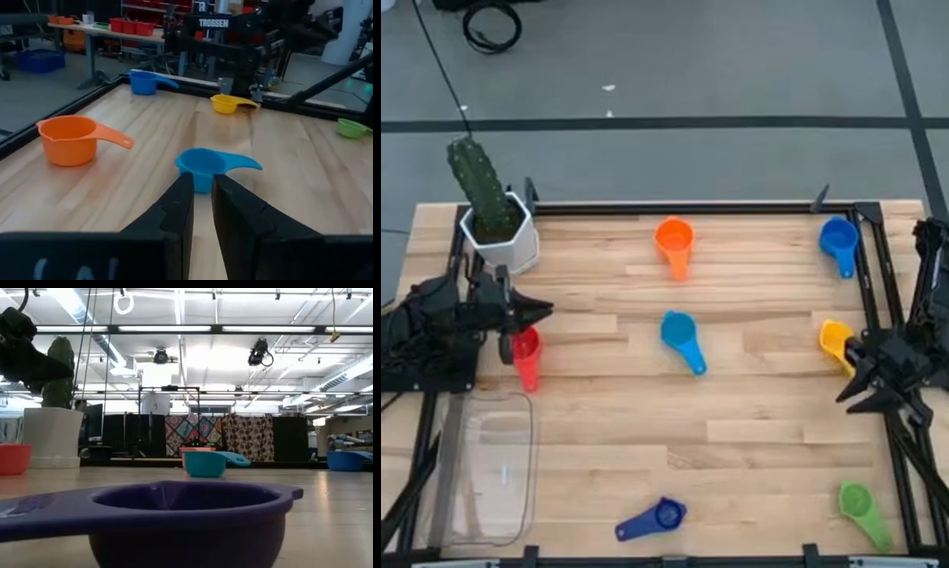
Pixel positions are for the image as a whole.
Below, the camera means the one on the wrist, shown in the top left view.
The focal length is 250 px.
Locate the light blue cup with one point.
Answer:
[204, 168]

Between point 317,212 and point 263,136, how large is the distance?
0.767 feet

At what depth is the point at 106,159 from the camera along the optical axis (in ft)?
1.360

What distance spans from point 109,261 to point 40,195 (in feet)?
1.131

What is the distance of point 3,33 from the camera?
3.352m

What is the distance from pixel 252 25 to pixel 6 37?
3800mm

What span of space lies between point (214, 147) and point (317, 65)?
506.4cm

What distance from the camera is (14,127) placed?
210.5 centimetres

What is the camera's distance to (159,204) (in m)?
0.074

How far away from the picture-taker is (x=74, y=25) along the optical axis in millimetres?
2980

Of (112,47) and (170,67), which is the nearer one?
(170,67)

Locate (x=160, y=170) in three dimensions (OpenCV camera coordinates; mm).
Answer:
(-42, 49, 405)

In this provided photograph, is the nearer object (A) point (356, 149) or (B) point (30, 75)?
(A) point (356, 149)

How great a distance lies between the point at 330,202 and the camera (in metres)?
0.387

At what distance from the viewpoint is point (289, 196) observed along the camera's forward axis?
1.272 ft

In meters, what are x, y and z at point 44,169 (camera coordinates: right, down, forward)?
(-0.213, 0.044, 0.372)

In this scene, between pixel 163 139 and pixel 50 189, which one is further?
pixel 163 139

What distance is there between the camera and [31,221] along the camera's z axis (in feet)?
0.937
